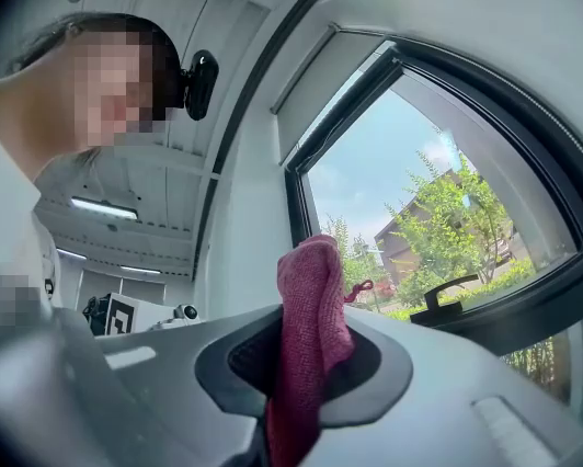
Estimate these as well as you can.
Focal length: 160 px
Query: Which one is deeper in the image, point column 301, row 333 or point column 283, row 157? Reply in plain English.
Result: Point column 283, row 157 is farther.
Query: what depth is point column 275, row 91 at
Measure in centimetres. Reply in plain English.
Result: 97.7 centimeters, roughly.
Query: How far off is point column 271, row 197 from point column 344, row 115? Measure in centimetres. Reply in plain English.
Result: The distance is about 45.3 centimeters.
Query: Given point column 326, row 346 and point column 344, row 115, return the one closer to the camera. Reply in plain English.
Result: Point column 326, row 346, I think.
Query: how far away is point column 271, row 197 from the camera in this shot
Measure in centimetres. Reply in plain English.
Result: Maybe 69.5 centimeters.
Query: How far off is point column 448, row 320 from whoever took this picture? Measure in centimetres. Reply in plain English.
Result: Looks like 22.9 centimeters.
